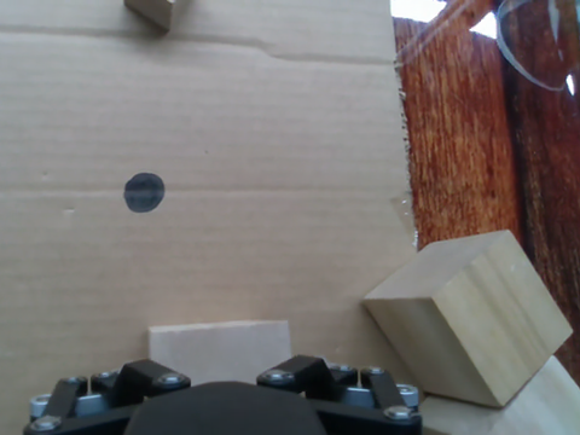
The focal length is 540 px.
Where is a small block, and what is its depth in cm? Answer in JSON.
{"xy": [227, 351], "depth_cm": 22.9}
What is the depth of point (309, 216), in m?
0.31
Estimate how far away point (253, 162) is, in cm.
30.5
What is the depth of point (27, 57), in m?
0.29
